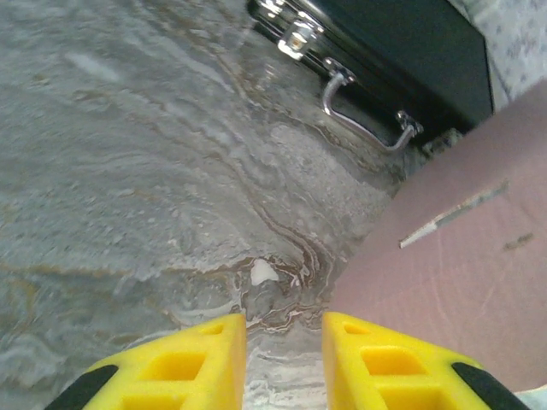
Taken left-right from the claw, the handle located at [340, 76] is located 5.4 cm to the right.
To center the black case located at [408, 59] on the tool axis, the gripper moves 12.0 cm to the right and 6.1 cm up.
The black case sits 31.7 cm from the camera.
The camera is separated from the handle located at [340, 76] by 30.9 cm.
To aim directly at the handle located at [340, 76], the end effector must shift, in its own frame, up.
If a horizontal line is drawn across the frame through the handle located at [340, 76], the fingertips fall below it.
